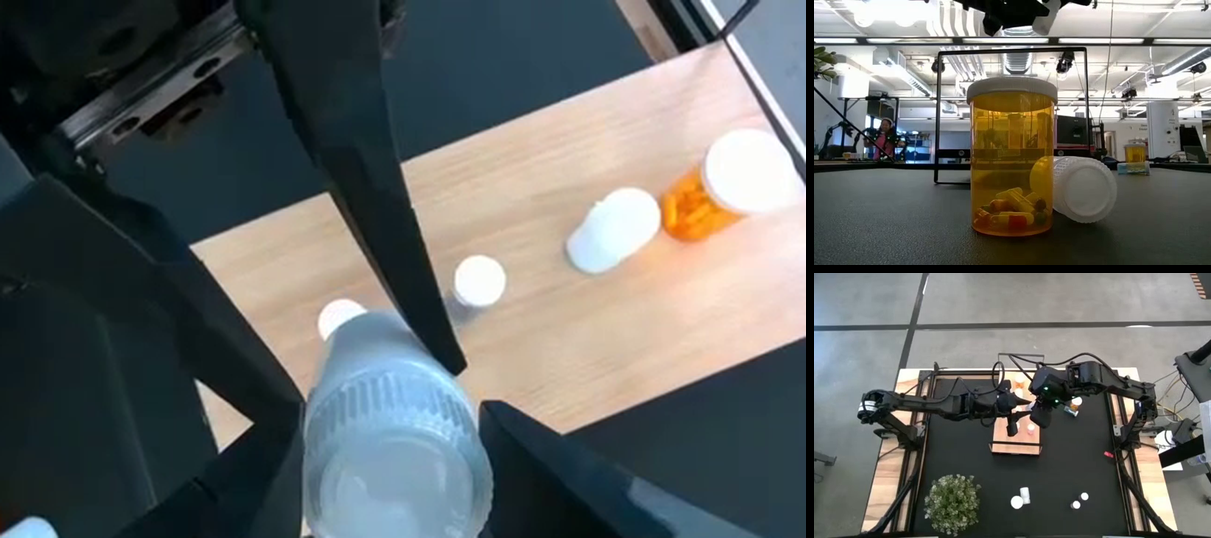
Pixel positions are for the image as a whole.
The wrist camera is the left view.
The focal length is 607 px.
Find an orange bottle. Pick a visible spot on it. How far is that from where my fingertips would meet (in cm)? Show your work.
Where the fingertips would meet: pixel (406, 435), depth ≈ 10.9 cm
Orange bottle: pixel (706, 196), depth ≈ 32.7 cm
Forward = object depth - fingertip depth = 32.7 - 10.9 = 21.8 cm
Right of the fingertips ≈ 18.5 cm
Down from the fingertips ≈ -9.2 cm
Straight-line distance = sqrt(forward^2 + right^2 + down^2) = sqrt(21.8^2 + 18.5^2 + (-9.2)^2) = 30.0 cm
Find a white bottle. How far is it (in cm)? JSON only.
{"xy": [613, 227], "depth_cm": 32.0}
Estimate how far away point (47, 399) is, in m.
0.428
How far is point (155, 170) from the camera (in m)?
0.452
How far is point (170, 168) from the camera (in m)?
0.452
